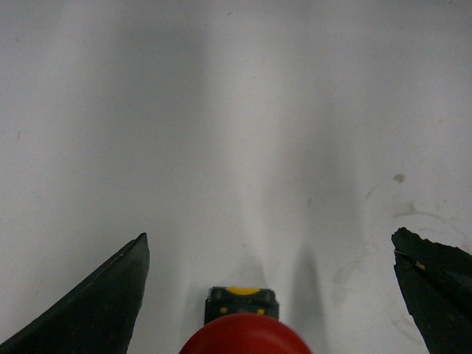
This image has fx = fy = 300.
Taken left-right from the claw, the red button located at (x=243, y=335) is located 9 mm to the left.
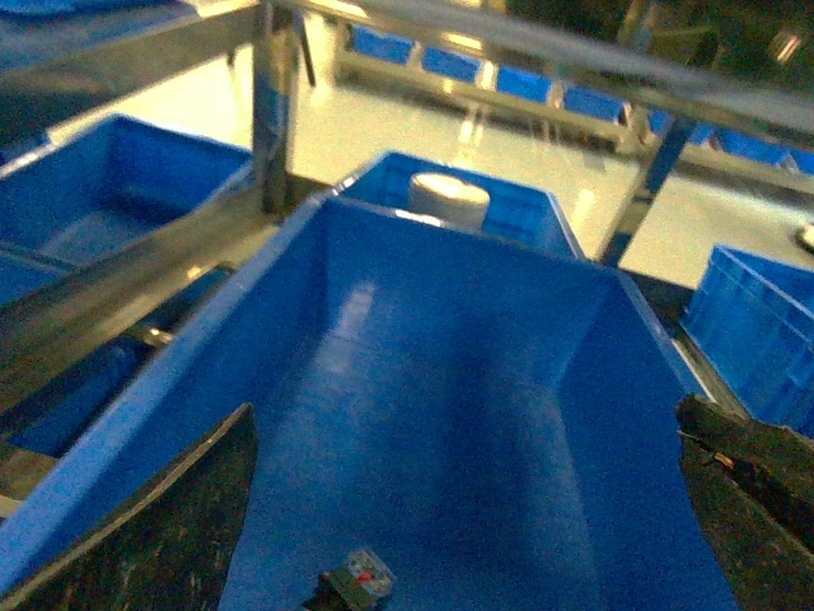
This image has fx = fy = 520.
Taken left-right from the claw, the red button located at (x=359, y=579) is located 46 mm to the left.
